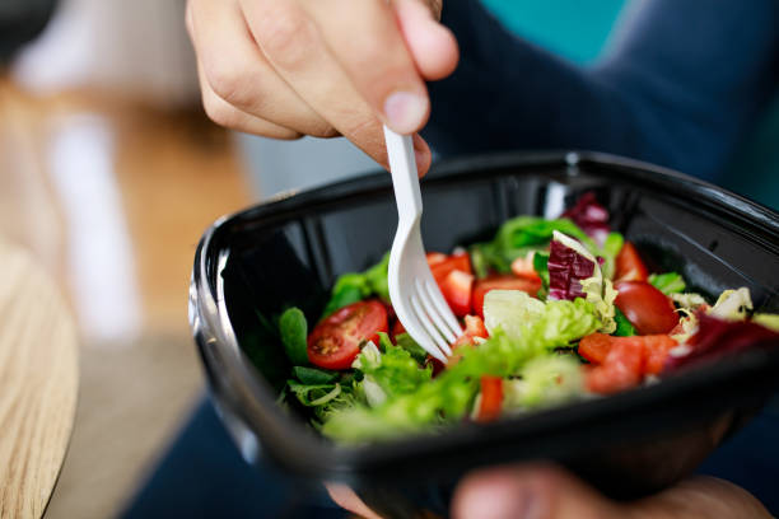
The salad near (511, 335) — how long is it in cm? Answer in a sentence.
It measures roughly 17 centimeters.
How much distance separates the camera from the white plastic fork near (413, 258) in cm? Tell me briefly.
Depth: 38 centimeters.
What width must the gripper clear to close on the fork handle near (404, 176) in cm? Tell me briefly.
Probably around 1 centimeter.
The green lettuce leaf near (462, 377), length end to end in cm? Tell me briefly.
9 centimeters.
